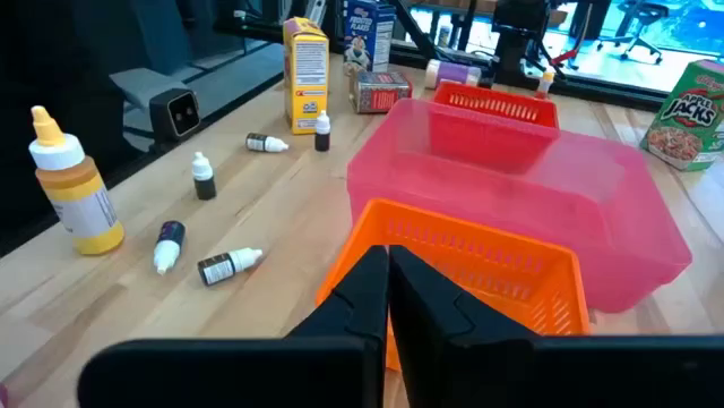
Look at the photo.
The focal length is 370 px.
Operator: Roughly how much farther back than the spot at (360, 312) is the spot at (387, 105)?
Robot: 0.470 m.
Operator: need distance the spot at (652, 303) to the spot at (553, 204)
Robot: 0.130 m.
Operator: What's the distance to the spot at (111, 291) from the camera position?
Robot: 0.271 m.
